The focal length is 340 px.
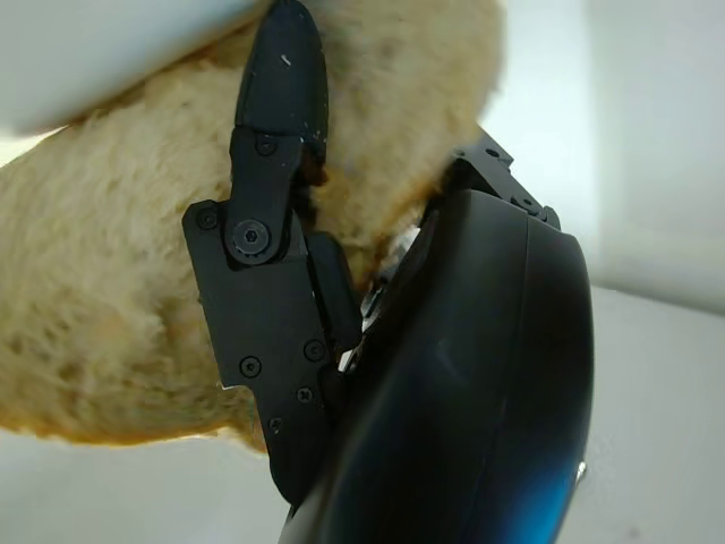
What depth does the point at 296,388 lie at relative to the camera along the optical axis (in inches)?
3.05

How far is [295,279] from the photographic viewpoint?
0.079 meters

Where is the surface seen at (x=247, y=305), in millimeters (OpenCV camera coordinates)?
(-24, 9, 78)

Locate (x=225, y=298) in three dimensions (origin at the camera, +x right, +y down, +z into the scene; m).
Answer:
(-0.029, 0.007, 0.078)

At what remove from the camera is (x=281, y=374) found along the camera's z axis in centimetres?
7.8

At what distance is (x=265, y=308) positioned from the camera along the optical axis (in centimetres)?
7.8

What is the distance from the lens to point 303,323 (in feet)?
0.257

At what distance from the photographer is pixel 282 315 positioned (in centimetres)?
7.8

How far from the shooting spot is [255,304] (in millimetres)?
78

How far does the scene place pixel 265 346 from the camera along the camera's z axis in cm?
7.8

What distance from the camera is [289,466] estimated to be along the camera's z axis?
0.076m
